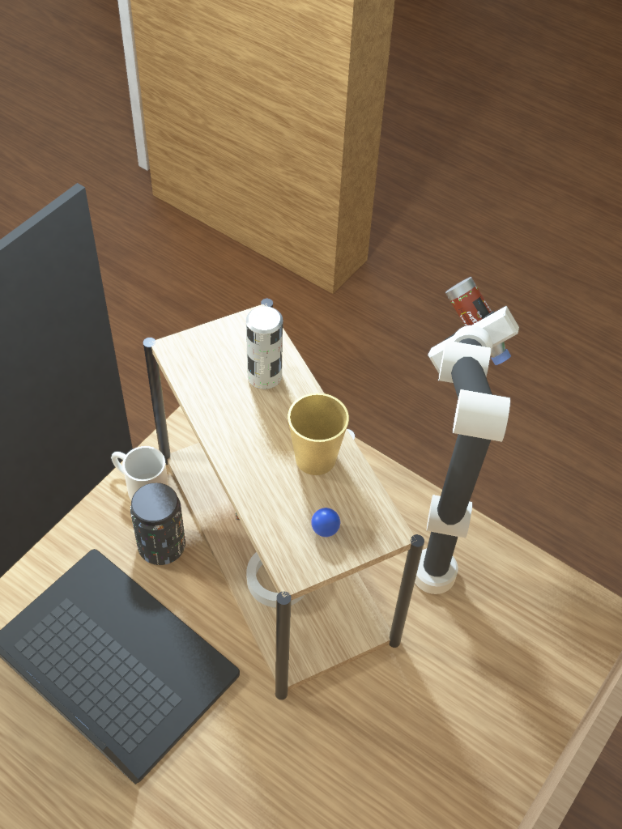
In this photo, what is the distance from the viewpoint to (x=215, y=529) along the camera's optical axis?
177.0cm

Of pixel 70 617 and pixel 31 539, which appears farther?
pixel 31 539

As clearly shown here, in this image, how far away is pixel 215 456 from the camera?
4.879 feet

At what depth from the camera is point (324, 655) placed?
5.373 ft

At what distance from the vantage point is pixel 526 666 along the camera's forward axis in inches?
65.17

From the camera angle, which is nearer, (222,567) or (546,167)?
(222,567)

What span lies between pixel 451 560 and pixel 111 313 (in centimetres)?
153.2

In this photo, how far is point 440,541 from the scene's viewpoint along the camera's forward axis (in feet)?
5.32

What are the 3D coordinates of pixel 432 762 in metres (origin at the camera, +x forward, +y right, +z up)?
(1.557, 0.183, -0.526)

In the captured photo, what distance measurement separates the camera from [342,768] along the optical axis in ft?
5.08

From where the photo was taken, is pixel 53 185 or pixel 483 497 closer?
pixel 483 497

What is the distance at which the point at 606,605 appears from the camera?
67.96 inches

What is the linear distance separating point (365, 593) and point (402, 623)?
123mm

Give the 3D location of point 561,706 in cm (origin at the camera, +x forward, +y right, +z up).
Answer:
(161.7, 39.3, -45.8)

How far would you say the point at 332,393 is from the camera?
9.101 ft

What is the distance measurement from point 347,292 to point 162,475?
1.36 m

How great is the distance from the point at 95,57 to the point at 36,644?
2.61 meters
